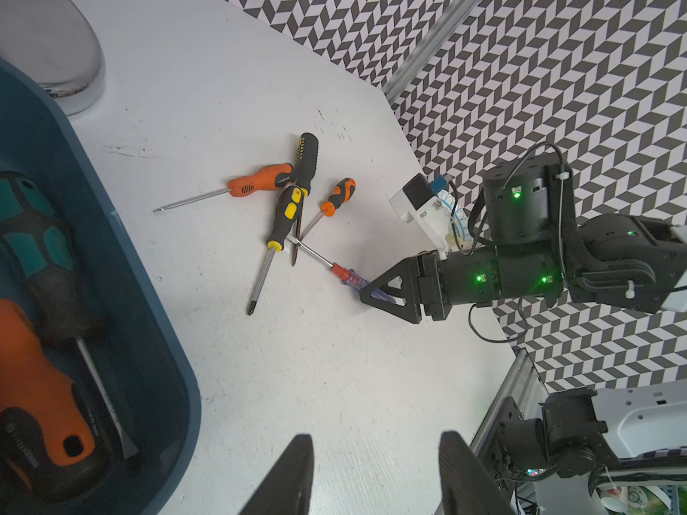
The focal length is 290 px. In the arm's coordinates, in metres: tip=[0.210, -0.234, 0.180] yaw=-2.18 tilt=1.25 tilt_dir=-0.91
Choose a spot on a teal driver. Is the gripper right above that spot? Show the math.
Teal driver: at (32, 241)
Where the gripper would land: (196, 476)
Error right in the image ≈ -0.129 m
Error up in the image ≈ 0.093 m
Image right, in the arm's axes = (cos(yaw), sin(yaw)) = (cos(-2.18), sin(-2.18)) = (-0.572, -0.820)
Image up, in the arm's axes = (-sin(yaw), cos(yaw)) = (0.820, -0.572)
Move = error right × image right + error up × image up = -0.129 × (-0.572, -0.820) + 0.093 × (0.820, -0.572) = (0.150, 0.053) m
Goal = tip + move = (0.210, -0.234) + (0.150, 0.053) = (0.360, -0.181) m
Length of the move = √(0.150² + 0.053²) = 0.159 m
Lined up (within 0.02 m)? 0.159 ≥ 0.02, so no
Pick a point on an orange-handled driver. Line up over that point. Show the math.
Orange-handled driver: at (23, 383)
Where the gripper would land: (196, 476)
Error right in the image ≈ -0.099 m
Error up in the image ≈ 0.028 m
Image right, in the arm's axes = (cos(yaw), sin(yaw)) = (cos(-2.18), sin(-2.18)) = (-0.572, -0.820)
Image up, in the arm's axes = (-sin(yaw), cos(yaw)) = (0.820, -0.572)
Move = error right × image right + error up × image up = -0.099 × (-0.572, -0.820) + 0.028 × (0.820, -0.572) = (0.080, 0.065) m
Goal = tip + move = (0.210, -0.234) + (0.080, 0.065) = (0.290, -0.169) m
Length of the move = √(0.080² + 0.065²) = 0.103 m
Lined up already (within 0.02 m)? 0.103 ≥ 0.02, so no
